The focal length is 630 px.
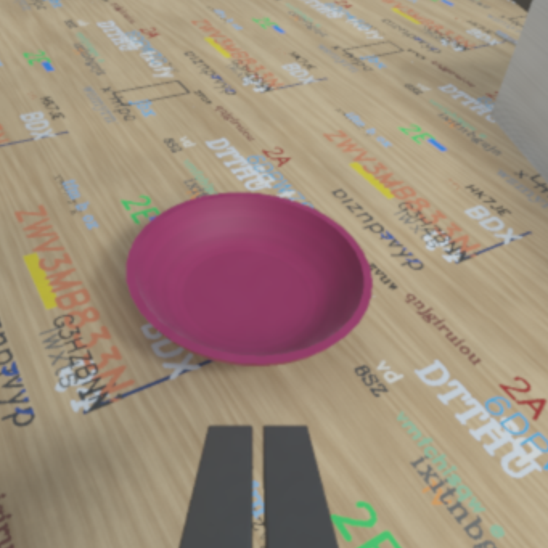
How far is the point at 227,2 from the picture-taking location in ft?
1.448

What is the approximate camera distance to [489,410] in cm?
20.7

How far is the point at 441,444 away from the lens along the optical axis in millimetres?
196

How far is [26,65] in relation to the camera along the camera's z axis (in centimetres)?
34.5

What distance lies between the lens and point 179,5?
1.407 feet

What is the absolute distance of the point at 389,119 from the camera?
339mm

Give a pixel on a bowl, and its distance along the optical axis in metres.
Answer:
(249, 278), 0.233 metres

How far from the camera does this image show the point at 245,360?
187mm

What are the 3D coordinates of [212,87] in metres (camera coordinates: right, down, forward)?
(-0.034, -0.105, 0.347)

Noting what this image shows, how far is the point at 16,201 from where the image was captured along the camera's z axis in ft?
0.846
